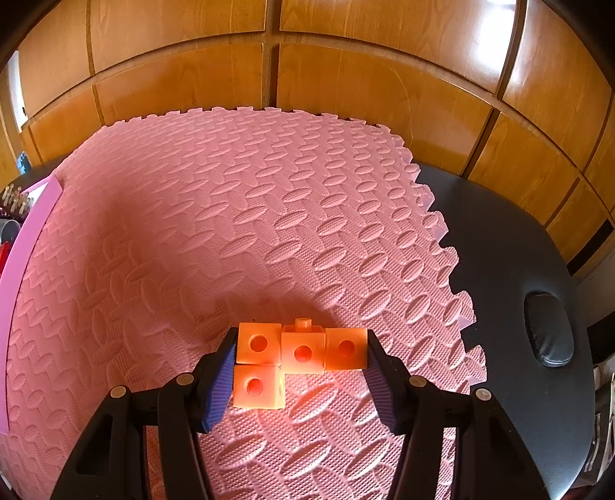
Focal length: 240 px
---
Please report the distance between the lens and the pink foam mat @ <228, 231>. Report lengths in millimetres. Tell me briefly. Roughly 168 mm.
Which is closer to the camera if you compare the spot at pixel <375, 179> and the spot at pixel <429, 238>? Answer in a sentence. That would be the spot at pixel <429, 238>.
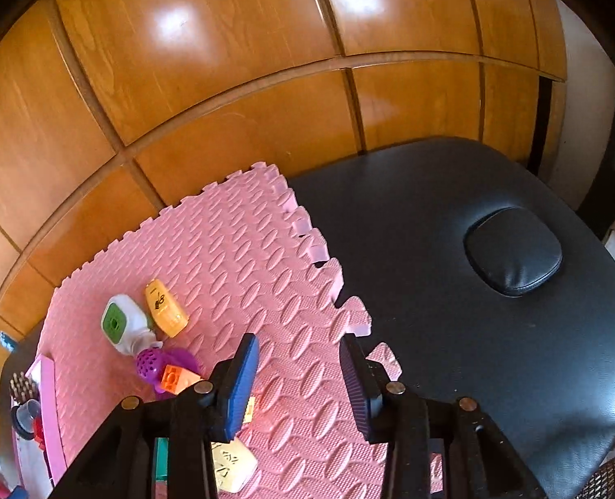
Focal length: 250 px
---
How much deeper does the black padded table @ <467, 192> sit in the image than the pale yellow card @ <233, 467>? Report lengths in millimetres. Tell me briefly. Roughly 188 mm.
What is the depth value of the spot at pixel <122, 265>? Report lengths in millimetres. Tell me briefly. Maybe 320 mm.
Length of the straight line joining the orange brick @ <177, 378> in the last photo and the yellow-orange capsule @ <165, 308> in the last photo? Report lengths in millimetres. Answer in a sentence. I get 80 mm.
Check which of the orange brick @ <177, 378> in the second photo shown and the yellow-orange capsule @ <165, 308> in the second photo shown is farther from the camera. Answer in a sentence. That would be the yellow-orange capsule.
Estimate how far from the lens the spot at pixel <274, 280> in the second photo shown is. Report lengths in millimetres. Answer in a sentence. Its depth is about 230 mm.
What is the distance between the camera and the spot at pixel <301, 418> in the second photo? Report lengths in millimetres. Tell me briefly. About 141 mm from the camera.
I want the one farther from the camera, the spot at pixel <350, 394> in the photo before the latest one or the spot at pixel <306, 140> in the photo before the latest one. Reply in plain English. Farther: the spot at pixel <306, 140> in the photo before the latest one
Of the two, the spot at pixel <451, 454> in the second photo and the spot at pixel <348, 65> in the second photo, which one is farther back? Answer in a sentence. The spot at pixel <348, 65> in the second photo lies farther out.
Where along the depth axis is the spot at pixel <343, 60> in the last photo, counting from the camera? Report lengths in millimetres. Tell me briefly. 332 mm, roughly.
